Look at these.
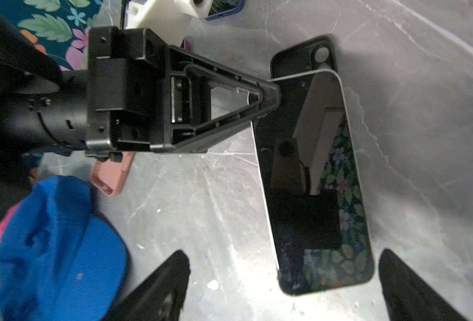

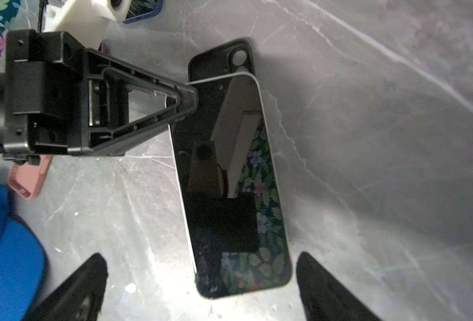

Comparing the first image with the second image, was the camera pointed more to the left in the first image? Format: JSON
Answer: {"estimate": "yes"}
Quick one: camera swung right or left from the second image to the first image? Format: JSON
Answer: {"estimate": "left"}
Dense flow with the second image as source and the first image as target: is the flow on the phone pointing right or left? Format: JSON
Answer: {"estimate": "right"}
